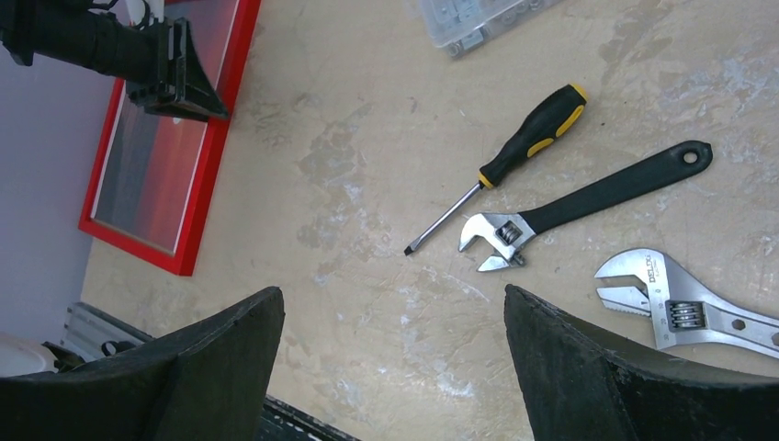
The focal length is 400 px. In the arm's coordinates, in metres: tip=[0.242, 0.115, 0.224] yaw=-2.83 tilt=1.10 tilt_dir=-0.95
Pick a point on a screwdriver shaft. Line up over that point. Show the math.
Screwdriver shaft: at (420, 239)
Where the gripper would land: (527, 302)
Gap right in the image: about -0.092 m
Gap up in the image: about 0.058 m
Image right, in the arm's axes = (cos(yaw), sin(yaw)) = (cos(-2.83), sin(-2.83)) = (-0.952, -0.307)
Image up, in the arm's axes = (-sin(yaw), cos(yaw)) = (0.307, -0.952)
Move = gap right * image right + gap up * image up = -0.092 * (-0.952, -0.307) + 0.058 * (0.307, -0.952) = (0.105, -0.027) m
Goal = tip + move = (0.242, 0.115) + (0.105, -0.027) = (0.347, 0.088) m
Distance to move = sqrt(0.105^2 + (-0.027)^2) = 0.108 m
Lined up to begin with (within 0.02 m)? 0.108 >= 0.02, so no
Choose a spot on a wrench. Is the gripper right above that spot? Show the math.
Wrench: at (510, 230)
Where the gripper would land: (527, 302)
Gap right in the image: about -0.008 m
Gap up in the image: about 0.058 m
Image right, in the arm's axes = (cos(yaw), sin(yaw)) = (cos(-2.83), sin(-2.83)) = (-0.952, -0.307)
Image up, in the arm's axes = (-sin(yaw), cos(yaw)) = (0.307, -0.952)
Move = gap right * image right + gap up * image up = -0.008 * (-0.952, -0.307) + 0.058 * (0.307, -0.952) = (0.025, -0.053) m
Goal = tip + move = (0.242, 0.115) + (0.025, -0.053) = (0.267, 0.062) m
Distance to move = sqrt(0.025^2 + (-0.053)^2) = 0.059 m
Lined up (within 0.02 m)? 0.059 >= 0.02, so no
